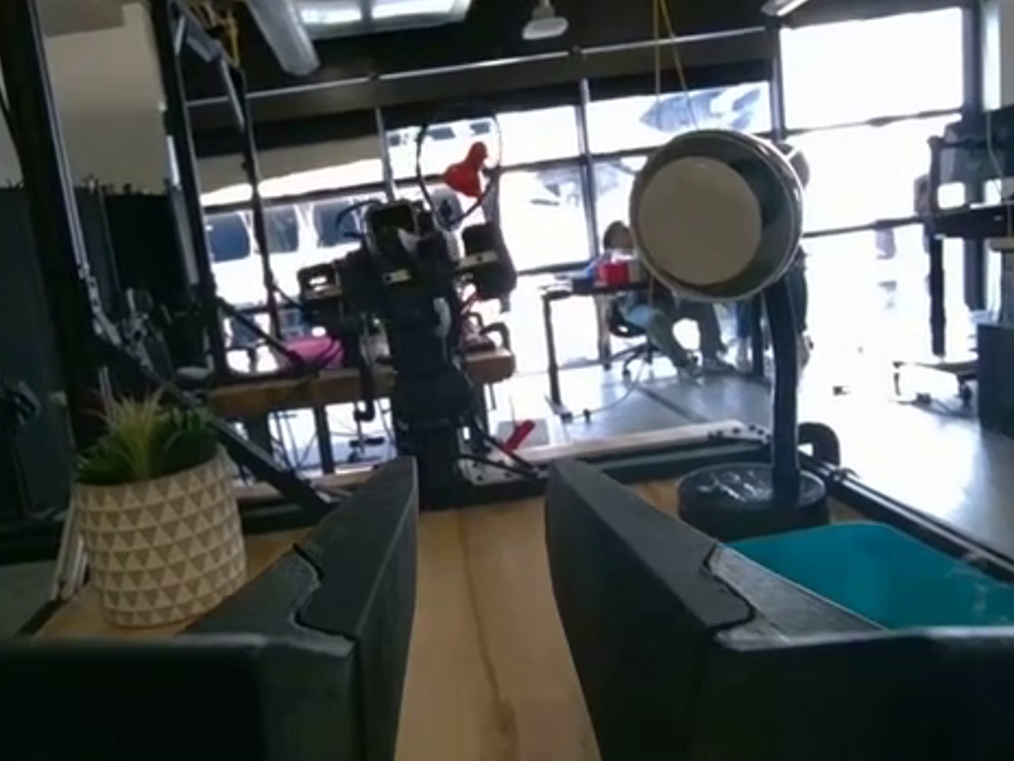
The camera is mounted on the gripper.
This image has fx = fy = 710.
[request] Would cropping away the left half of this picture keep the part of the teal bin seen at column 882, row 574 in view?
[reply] Yes
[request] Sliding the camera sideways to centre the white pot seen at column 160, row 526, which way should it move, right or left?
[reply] Left
